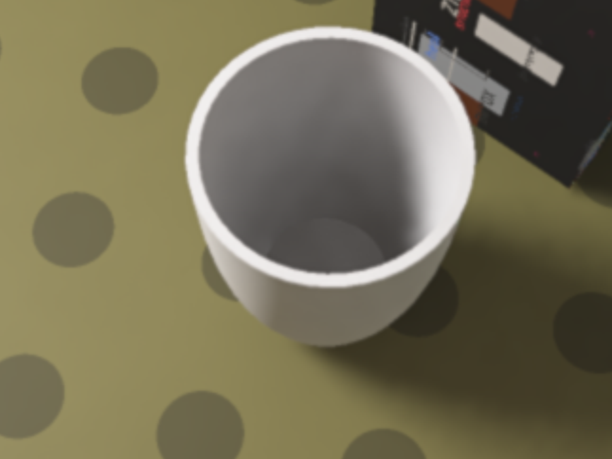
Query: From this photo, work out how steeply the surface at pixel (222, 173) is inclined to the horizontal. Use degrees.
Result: approx. 86°
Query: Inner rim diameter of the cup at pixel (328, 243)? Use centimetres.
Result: approx. 6.0 centimeters
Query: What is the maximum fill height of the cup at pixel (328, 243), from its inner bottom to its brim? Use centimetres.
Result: approx. 8.2 centimeters
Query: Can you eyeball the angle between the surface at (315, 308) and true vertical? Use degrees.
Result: approx. 1°
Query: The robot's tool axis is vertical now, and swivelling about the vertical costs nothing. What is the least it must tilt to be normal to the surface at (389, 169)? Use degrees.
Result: approx. 81°
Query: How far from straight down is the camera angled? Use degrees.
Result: approx. 23°
